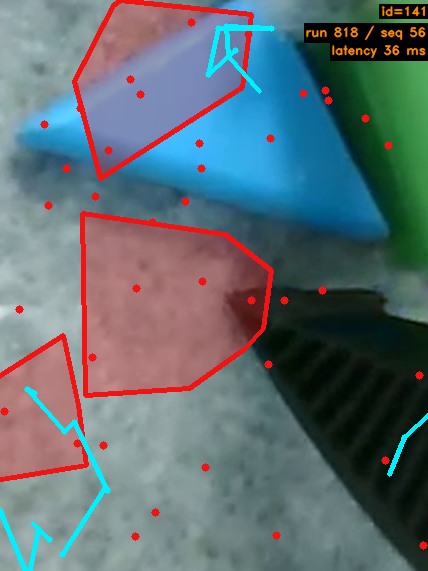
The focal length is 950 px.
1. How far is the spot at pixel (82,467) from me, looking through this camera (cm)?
10.9 centimeters
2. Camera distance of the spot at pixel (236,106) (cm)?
10.7 centimeters
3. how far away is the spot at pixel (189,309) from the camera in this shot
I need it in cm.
11.6 centimeters
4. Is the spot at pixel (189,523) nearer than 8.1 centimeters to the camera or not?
No
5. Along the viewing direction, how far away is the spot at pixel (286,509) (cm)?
12.5 centimeters
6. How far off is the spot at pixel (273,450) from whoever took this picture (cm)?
12.4 centimeters
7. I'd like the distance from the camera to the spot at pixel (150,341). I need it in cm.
11.3 centimeters
